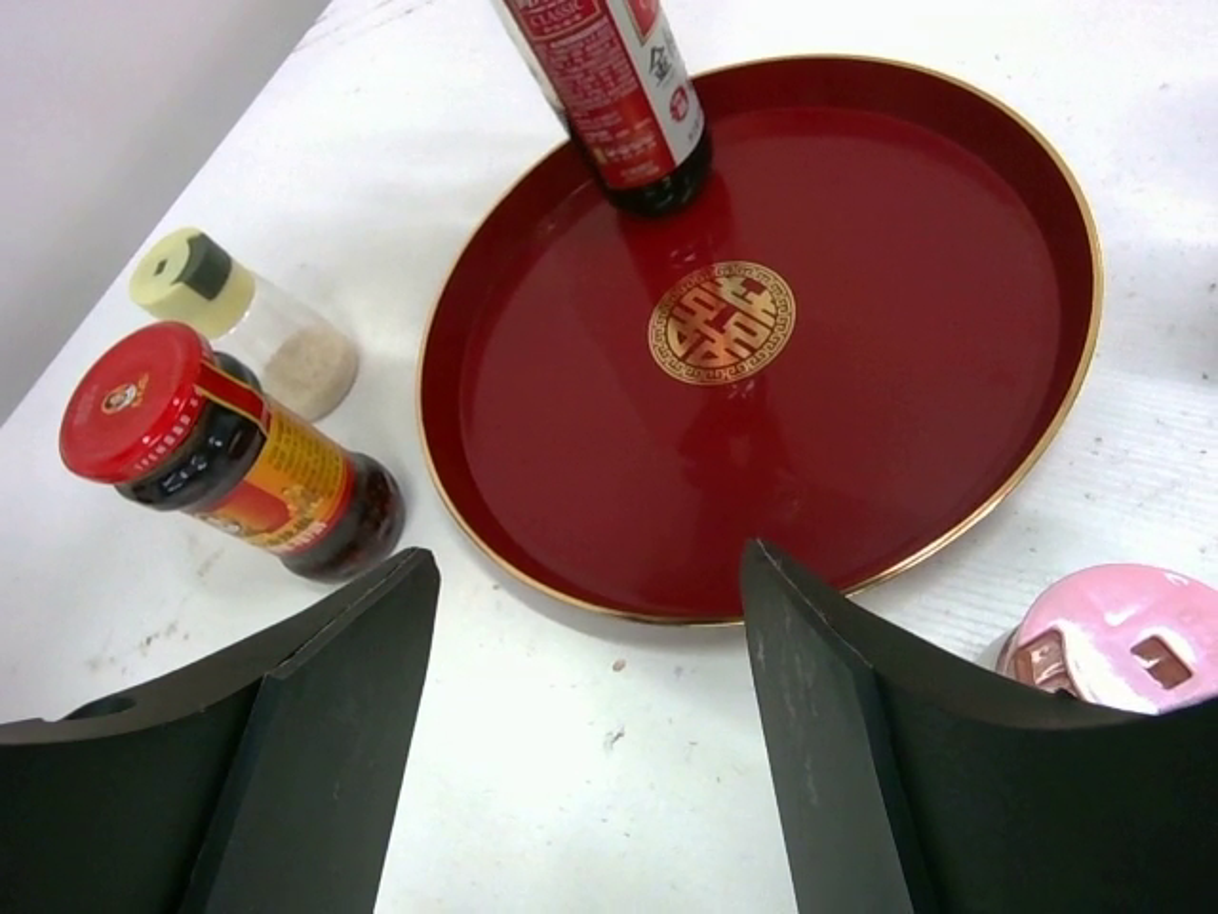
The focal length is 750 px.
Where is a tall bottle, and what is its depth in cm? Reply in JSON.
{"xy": [602, 58], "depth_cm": 29.2}
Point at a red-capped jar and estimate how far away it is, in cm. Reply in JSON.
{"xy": [172, 423], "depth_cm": 25.6}
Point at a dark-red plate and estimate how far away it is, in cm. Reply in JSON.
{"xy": [823, 362], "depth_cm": 32.3}
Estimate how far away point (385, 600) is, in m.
0.117
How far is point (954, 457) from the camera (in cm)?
28.3
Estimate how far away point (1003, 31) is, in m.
0.375
